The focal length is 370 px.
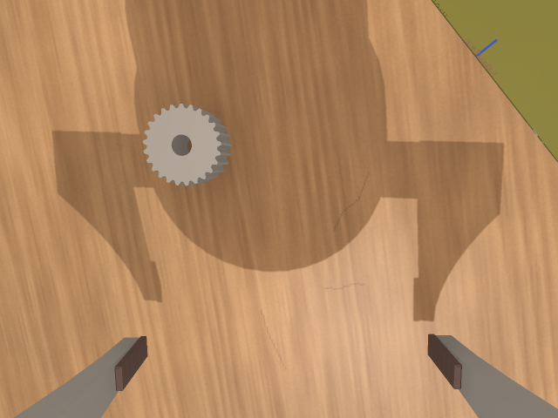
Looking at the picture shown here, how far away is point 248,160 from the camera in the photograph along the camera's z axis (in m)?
0.133

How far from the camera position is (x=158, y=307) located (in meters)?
0.145

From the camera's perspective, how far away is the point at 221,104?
132mm

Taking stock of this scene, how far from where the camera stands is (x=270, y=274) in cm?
13.8

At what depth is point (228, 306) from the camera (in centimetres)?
14.1

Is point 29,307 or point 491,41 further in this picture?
point 29,307

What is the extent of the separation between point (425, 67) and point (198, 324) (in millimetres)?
124

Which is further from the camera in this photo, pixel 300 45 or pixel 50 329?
pixel 50 329

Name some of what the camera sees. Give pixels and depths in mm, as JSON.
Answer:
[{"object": "gear", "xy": [175, 144], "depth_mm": 124}]

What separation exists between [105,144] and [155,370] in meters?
0.091

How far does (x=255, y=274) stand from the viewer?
13.8cm

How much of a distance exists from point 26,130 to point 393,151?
138mm

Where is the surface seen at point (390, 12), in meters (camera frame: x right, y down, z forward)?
(0.037, -0.065, 0.121)

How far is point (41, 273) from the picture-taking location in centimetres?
14.9

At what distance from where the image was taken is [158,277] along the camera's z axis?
0.469 ft

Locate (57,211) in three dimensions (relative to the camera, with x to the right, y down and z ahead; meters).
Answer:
(-0.087, 0.001, 0.144)

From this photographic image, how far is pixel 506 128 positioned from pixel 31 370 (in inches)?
8.11

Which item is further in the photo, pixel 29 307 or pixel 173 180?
pixel 29 307
